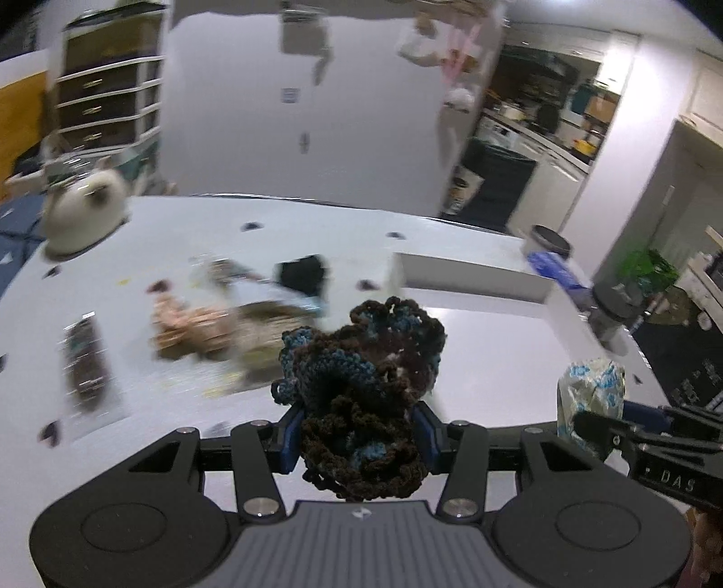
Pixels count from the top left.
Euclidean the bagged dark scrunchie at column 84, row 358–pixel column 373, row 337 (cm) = 34
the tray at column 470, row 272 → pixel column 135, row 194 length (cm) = 103
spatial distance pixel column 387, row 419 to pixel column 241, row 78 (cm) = 122
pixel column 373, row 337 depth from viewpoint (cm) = 13
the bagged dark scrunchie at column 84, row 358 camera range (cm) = 27
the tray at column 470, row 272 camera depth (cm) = 51
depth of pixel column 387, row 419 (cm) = 12
